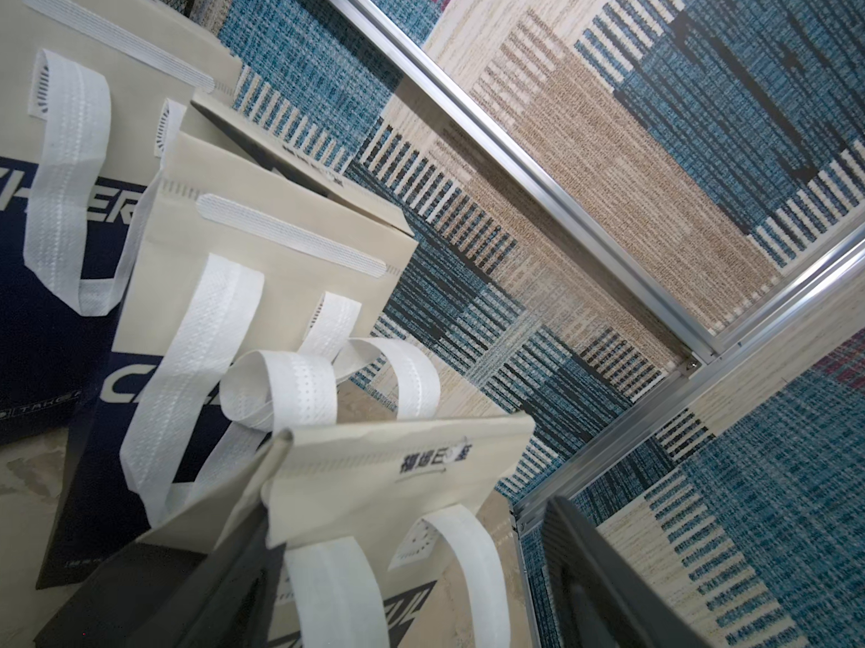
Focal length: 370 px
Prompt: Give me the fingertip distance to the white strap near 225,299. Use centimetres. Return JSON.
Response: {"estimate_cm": 12.0}

